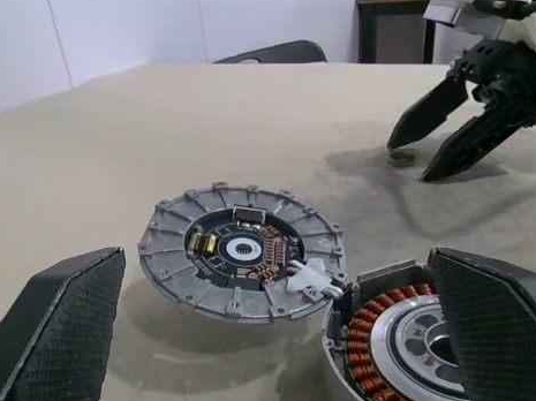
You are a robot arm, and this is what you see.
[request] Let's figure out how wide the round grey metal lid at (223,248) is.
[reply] 3.3 in
